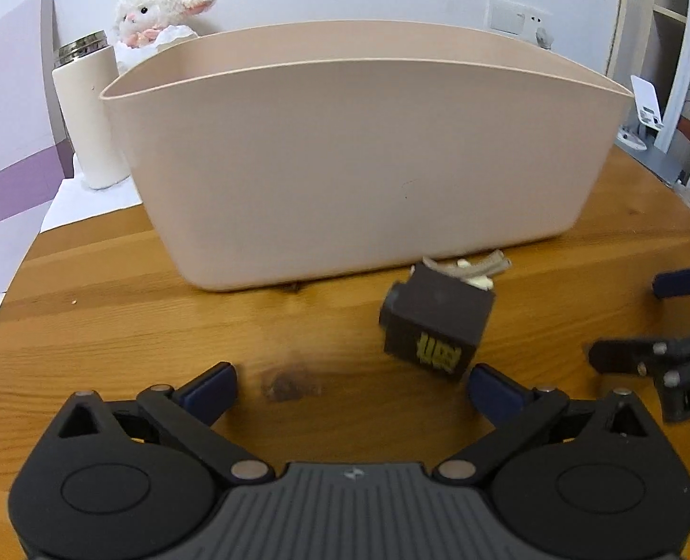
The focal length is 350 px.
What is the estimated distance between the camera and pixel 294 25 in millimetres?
242

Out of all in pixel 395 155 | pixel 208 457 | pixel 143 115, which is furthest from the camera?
pixel 395 155

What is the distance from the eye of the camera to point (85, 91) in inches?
8.46

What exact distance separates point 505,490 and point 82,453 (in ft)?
0.28

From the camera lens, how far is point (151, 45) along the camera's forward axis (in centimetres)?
34.2

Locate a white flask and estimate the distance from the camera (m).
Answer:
[90,115], 0.233 m

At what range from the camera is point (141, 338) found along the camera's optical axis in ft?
0.56

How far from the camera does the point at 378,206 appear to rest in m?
0.16

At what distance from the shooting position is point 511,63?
254 mm

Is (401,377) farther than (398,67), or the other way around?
(401,377)

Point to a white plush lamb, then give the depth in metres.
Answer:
(159, 8), 0.326 metres

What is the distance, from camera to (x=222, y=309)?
0.18 meters

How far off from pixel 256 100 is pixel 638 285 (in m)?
0.27

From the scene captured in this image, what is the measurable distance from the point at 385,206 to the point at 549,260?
0.13 metres

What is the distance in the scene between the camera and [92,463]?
2.00 inches

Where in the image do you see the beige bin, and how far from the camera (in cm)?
(353, 162), 13.6 cm

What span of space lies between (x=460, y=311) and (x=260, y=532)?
0.12m

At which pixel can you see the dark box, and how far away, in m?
(436,324), 0.138 m

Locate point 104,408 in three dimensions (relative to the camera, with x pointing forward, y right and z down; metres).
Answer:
(0.075, -0.065, 0.035)

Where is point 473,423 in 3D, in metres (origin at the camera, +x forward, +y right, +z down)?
(0.139, 0.056, 0.063)

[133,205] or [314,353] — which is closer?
[314,353]
